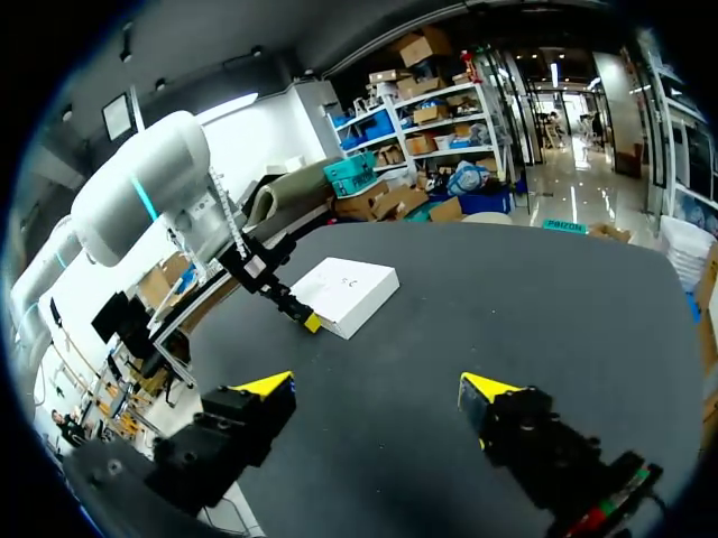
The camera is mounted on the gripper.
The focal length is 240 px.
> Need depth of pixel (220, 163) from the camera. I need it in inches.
It's about 94.2 in away.
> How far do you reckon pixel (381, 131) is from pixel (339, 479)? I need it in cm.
I get 335.6 cm.
